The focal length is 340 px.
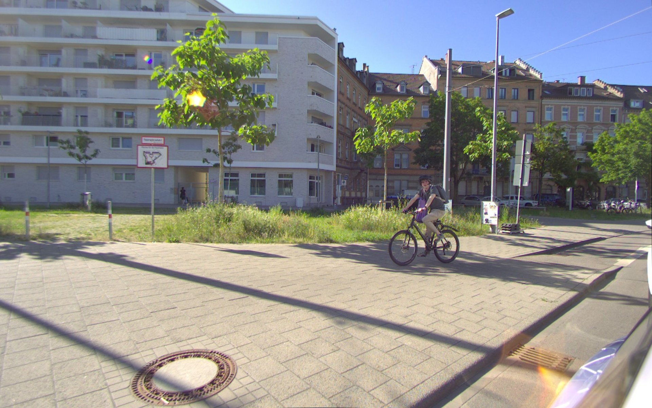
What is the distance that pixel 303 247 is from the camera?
8.18m

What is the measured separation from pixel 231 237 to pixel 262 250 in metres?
1.67

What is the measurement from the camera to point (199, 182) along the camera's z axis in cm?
4198

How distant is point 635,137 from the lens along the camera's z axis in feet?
112

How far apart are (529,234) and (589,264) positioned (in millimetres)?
5952

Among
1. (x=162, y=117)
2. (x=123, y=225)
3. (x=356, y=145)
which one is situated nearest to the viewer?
(x=162, y=117)

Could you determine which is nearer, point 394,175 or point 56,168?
point 56,168

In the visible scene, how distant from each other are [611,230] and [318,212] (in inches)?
583

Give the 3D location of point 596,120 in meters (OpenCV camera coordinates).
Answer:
(41.66, -11.66, 51.10)

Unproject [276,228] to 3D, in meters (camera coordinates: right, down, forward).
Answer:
(-1.39, 0.85, 10.34)

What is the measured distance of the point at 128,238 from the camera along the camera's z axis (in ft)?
28.0

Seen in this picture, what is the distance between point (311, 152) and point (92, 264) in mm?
29014

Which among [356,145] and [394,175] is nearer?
[356,145]

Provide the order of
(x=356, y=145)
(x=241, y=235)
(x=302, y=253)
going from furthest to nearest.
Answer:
1. (x=356, y=145)
2. (x=241, y=235)
3. (x=302, y=253)

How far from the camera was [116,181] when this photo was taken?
3414 cm

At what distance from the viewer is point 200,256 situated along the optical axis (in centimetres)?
671

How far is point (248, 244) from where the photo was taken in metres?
8.38

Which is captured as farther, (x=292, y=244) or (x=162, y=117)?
(x=162, y=117)

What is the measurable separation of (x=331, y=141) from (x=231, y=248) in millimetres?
30080

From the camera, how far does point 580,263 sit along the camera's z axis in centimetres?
767

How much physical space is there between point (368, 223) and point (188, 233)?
6.24 m

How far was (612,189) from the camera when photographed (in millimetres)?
51813

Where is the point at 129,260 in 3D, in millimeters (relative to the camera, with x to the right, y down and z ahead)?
(-3550, 1064, 6218)
